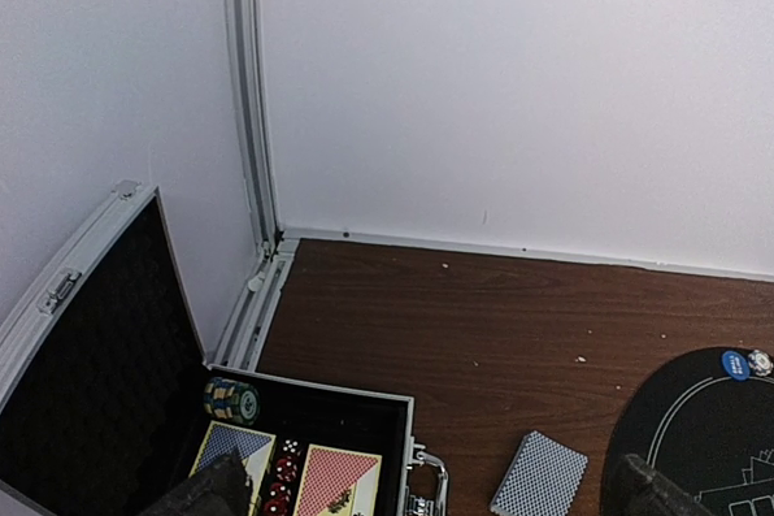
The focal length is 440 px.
Query: Say how far the tool tip is from the case at 104,369.
Result: 25.5 cm
